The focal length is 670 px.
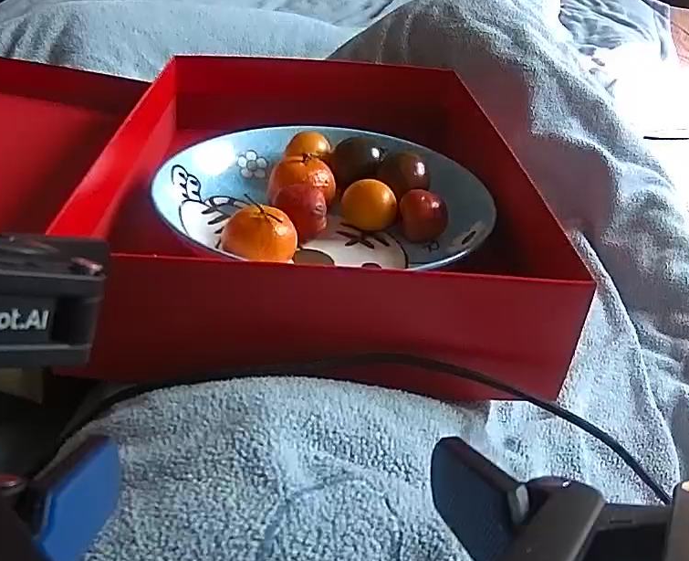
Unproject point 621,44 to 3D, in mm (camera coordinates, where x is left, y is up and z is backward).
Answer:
(-455, 378, -992)

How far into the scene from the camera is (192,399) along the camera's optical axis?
0.25 metres

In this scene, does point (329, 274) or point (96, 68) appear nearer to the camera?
point (329, 274)

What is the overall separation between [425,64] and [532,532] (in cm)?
52.2

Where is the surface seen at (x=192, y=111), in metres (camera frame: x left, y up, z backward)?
(0.125, 0.141, -0.543)

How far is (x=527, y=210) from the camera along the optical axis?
361 mm

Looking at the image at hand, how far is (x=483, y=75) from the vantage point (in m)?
0.54

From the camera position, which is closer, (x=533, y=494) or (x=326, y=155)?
(x=533, y=494)

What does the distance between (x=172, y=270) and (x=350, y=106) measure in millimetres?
332

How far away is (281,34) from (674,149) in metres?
0.50

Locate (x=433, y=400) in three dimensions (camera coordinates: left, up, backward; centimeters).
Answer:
(-3.8, -5.1, -28.7)

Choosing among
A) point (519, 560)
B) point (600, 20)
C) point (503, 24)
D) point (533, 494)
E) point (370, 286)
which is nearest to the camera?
point (519, 560)

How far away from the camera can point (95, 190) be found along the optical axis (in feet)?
1.09

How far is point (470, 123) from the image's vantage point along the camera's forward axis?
1.585ft

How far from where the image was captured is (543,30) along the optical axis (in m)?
0.56

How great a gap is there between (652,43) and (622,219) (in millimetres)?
767

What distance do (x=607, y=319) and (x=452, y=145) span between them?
181 mm

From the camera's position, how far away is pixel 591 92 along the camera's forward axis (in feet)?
1.74

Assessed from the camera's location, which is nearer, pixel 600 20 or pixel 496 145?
pixel 496 145

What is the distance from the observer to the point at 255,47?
0.70 metres

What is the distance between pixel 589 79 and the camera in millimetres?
563

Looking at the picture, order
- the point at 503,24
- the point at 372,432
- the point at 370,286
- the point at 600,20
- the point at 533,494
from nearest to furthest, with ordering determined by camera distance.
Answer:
the point at 533,494, the point at 372,432, the point at 370,286, the point at 503,24, the point at 600,20

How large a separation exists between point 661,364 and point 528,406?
0.17 meters
